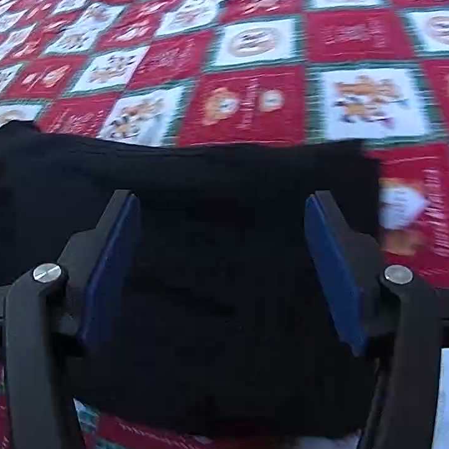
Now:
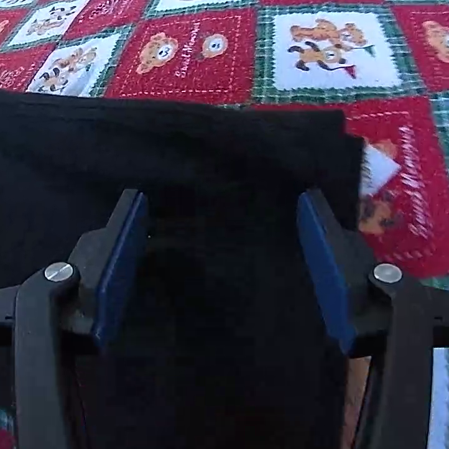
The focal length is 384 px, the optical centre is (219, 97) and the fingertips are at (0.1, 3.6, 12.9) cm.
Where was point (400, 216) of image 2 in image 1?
[424, 240]
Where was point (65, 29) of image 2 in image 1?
[128, 79]
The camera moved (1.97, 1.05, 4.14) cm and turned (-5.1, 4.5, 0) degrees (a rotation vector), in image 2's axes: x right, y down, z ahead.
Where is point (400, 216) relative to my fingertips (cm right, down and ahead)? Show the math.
Match in image 1: (424, 240)
Lens distortion: too large to triangulate
Estimated depth ≈ 13.9 cm
Right of the camera ≈ 7.4 cm
Down from the camera ≈ 4.8 cm
From the fingertips = (right, down, depth) − fingertips = (7.4, 4.8, 13.9) − (0.1, 3.6, 12.9) = (7.3, 1.2, 1.0) cm
Would the fingertips close on that exact spot? no
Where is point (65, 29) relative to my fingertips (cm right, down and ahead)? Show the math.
Match in image 1: (128, 79)
Lens distortion: too large to triangulate
Estimated depth ≈ 33.4 cm
Right of the camera ≈ -14.3 cm
Down from the camera ≈ -6.4 cm
From the fingertips = (right, down, depth) − fingertips = (-14.3, -6.4, 33.4) − (0.1, 3.6, 12.9) = (-14.4, -10.0, 20.5) cm
Would the fingertips close on that exact spot? no
